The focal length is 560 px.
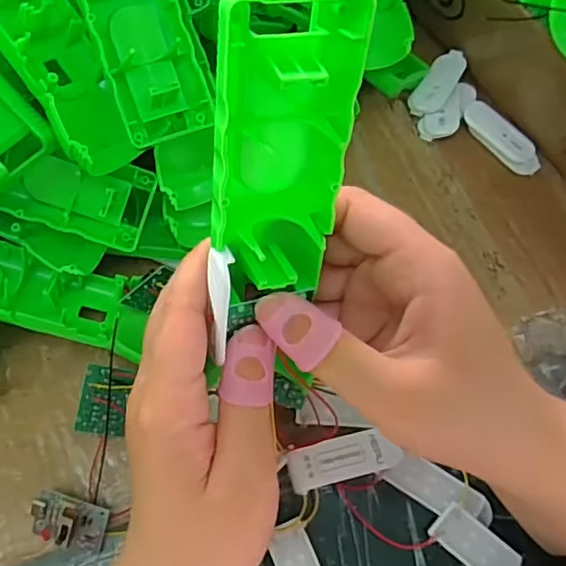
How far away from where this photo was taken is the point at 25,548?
0.26m

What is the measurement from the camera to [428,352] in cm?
19.4

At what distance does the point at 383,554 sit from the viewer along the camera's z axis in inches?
11.33

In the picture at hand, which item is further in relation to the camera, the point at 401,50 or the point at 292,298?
the point at 401,50

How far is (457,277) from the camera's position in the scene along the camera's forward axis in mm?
199

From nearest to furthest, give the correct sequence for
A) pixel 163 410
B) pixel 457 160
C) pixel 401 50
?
pixel 163 410, pixel 401 50, pixel 457 160

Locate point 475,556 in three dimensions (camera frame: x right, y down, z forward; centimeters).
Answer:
(8.9, 12.9, 28.4)

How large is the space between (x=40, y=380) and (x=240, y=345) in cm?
14.9

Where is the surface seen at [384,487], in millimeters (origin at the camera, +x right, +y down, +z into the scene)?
(50, 103, 297)

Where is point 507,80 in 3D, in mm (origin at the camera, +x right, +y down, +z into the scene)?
(138, -127, 372)

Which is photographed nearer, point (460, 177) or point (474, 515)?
point (474, 515)

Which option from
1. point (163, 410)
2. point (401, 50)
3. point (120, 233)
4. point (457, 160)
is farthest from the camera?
point (457, 160)

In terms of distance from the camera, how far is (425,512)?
0.29 m

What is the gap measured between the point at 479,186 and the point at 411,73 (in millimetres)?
86

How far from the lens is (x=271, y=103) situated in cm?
16.8

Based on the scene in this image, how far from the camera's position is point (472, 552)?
0.932 ft

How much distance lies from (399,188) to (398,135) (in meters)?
0.04

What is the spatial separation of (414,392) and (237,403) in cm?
5.9

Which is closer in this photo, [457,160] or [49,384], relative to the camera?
[49,384]

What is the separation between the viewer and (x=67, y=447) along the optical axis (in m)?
0.28

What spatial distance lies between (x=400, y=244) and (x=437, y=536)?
0.533 feet

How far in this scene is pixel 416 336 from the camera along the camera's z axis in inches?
7.85
